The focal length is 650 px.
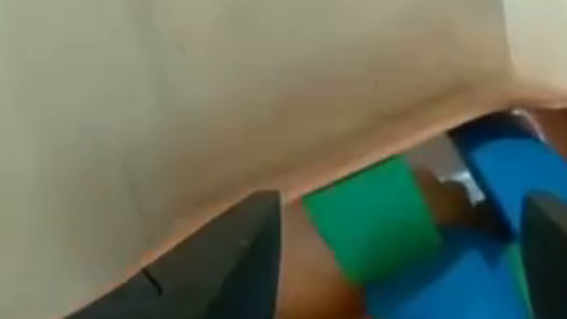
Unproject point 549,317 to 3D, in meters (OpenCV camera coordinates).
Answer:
(0.038, 0.023, 0.093)

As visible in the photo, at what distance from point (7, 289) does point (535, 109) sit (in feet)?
0.56

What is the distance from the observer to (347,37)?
0.19 meters

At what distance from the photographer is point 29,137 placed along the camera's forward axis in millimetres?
200

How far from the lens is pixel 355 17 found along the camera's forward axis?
0.18 meters

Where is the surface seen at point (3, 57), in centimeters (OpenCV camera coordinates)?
(-8.0, -3.0, 19.1)

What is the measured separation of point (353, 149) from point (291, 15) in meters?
0.04

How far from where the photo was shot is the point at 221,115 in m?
0.20

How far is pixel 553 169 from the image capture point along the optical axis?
0.543ft

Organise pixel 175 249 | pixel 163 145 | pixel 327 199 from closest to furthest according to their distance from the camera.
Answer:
1. pixel 175 249
2. pixel 327 199
3. pixel 163 145

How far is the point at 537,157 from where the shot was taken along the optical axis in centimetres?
16.4

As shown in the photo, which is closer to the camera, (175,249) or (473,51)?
(175,249)

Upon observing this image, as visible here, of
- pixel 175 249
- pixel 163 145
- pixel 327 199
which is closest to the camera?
pixel 175 249

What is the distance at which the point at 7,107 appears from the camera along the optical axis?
0.20 metres

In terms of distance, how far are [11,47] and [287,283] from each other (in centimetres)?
10.8

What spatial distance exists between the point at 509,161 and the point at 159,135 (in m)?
0.10

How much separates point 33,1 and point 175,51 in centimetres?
4.1

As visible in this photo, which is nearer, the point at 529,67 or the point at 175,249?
the point at 175,249

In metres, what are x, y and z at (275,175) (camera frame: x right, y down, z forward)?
(-0.002, 0.005, 0.202)

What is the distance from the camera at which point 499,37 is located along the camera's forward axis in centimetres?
18.5

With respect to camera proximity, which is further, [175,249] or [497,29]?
[497,29]

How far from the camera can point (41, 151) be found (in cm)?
20.1

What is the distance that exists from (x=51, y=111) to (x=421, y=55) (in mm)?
110
